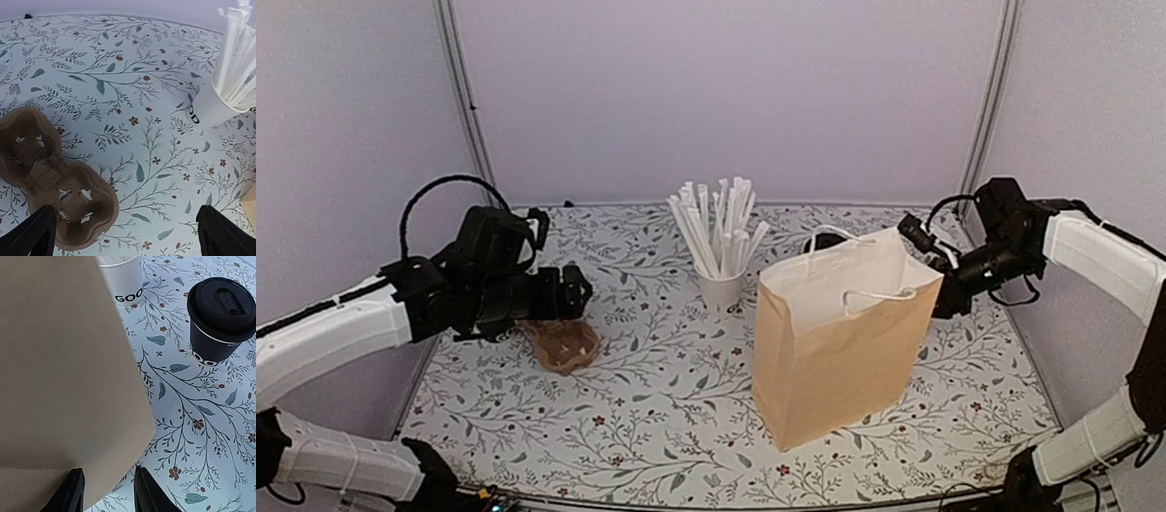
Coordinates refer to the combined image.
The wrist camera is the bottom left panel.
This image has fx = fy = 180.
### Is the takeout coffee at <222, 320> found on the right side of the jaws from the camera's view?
yes

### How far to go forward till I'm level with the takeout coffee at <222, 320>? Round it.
About 4 in.

